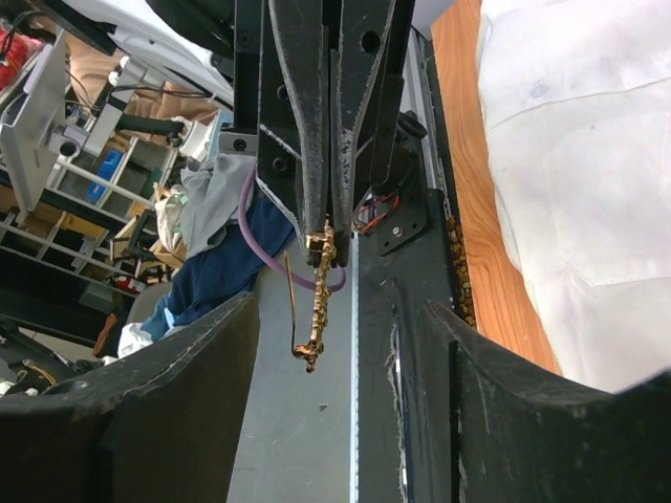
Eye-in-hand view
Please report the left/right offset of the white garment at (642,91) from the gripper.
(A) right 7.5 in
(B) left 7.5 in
(A)
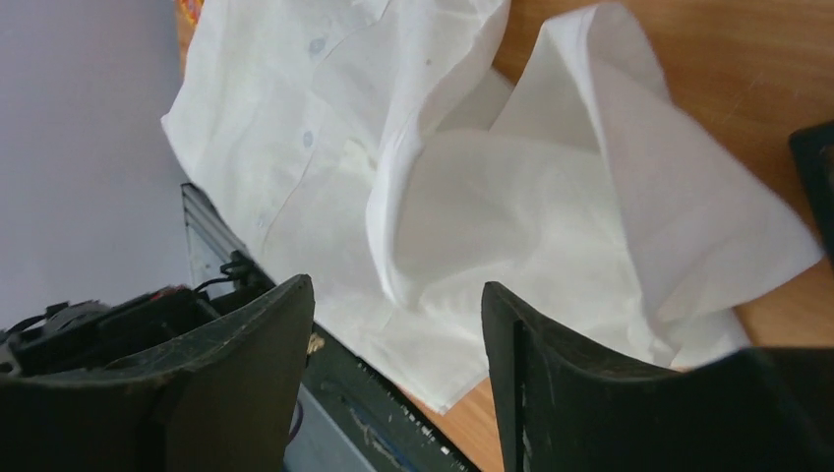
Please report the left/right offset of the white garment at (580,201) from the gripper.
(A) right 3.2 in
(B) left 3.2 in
(A)
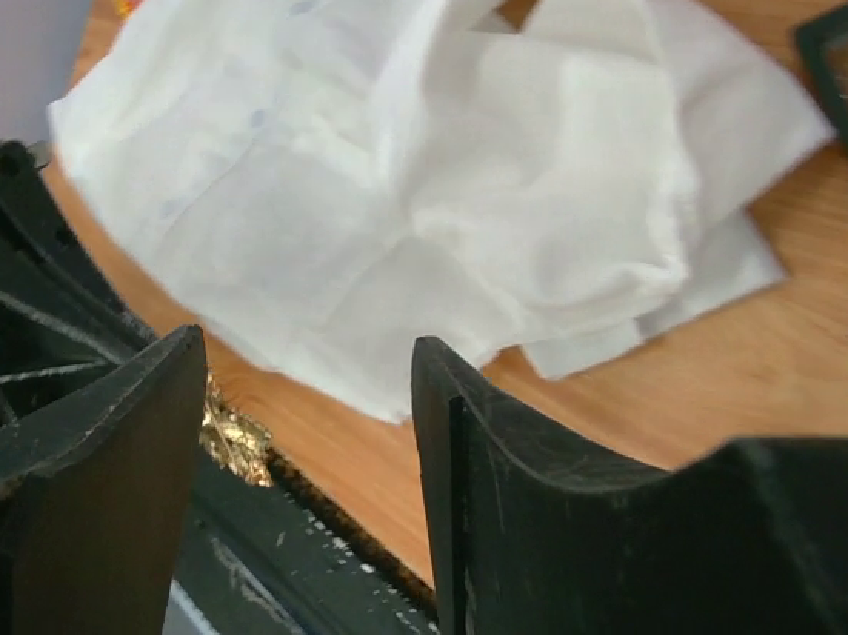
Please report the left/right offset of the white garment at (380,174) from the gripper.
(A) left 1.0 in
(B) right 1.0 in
(B)
